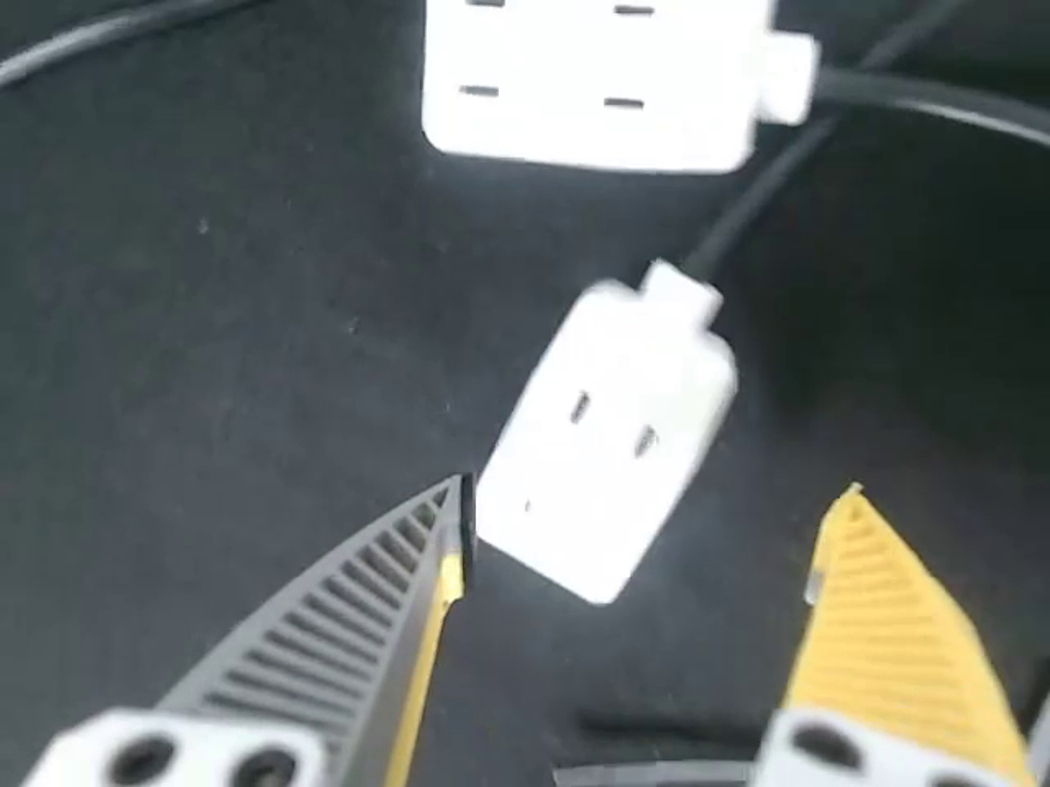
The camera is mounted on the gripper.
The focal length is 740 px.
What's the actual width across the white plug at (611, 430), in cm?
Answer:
3.2 cm
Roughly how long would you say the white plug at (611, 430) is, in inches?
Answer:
2.3 in
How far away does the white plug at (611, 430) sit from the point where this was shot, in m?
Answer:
0.127 m
